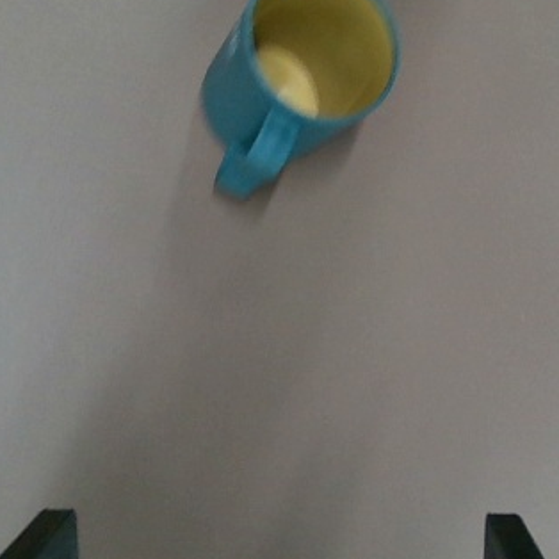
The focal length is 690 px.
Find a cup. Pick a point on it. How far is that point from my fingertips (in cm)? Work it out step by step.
Where the fingertips would meet: pixel (282, 526), depth ≈ 16.4 cm
Cup: pixel (307, 63), depth ≈ 40.3 cm
Forward = object depth - fingertip depth = 40.3 - 16.4 = 23.9 cm
Right of the fingertips ≈ -0.1 cm
Down from the fingertips ≈ -18.1 cm
Distance = √(forward² + right² + down²) = √(23.9² + (-0.1)² + (-18.1)²) = 30.0 cm
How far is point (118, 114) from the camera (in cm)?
38.0
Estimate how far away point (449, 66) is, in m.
0.480
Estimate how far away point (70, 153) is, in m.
0.367
